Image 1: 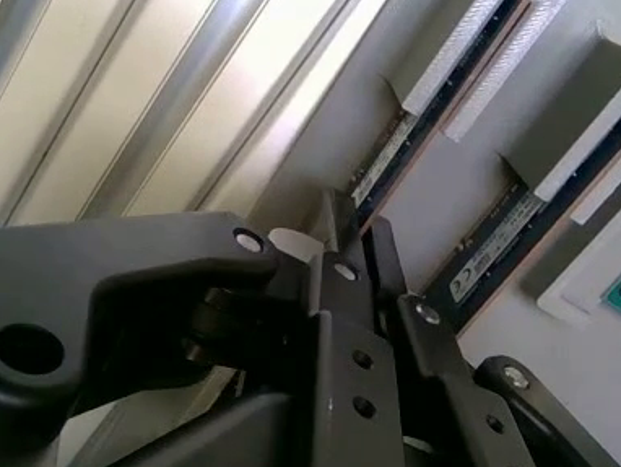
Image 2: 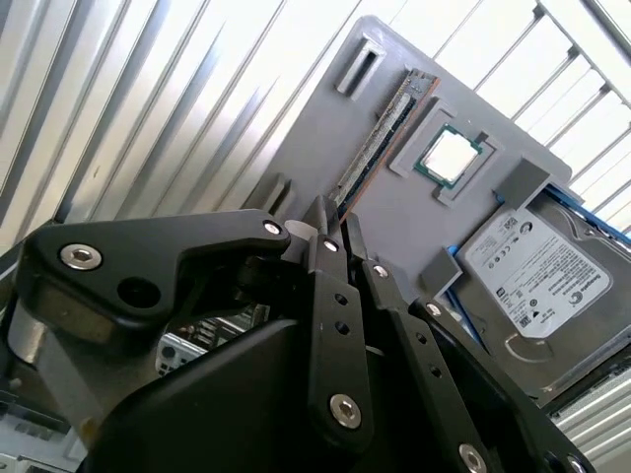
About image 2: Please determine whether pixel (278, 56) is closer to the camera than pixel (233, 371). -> no
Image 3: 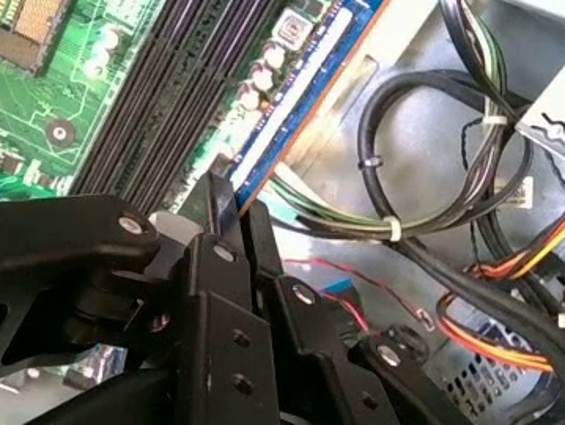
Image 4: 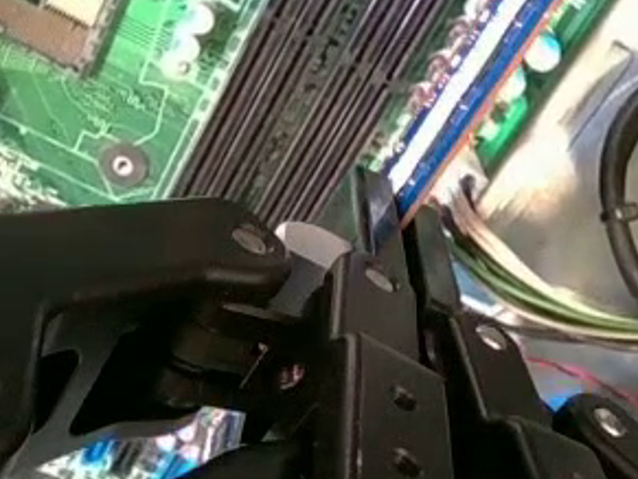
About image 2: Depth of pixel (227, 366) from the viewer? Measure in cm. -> 6.8cm
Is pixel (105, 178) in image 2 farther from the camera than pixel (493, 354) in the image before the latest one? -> yes
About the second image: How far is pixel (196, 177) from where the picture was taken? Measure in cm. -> 30.3cm
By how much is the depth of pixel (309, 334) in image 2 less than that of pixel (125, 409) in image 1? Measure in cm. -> 12.1cm
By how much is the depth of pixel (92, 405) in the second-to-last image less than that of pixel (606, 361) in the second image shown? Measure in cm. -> 12.4cm
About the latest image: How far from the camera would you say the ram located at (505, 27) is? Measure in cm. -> 19.5cm
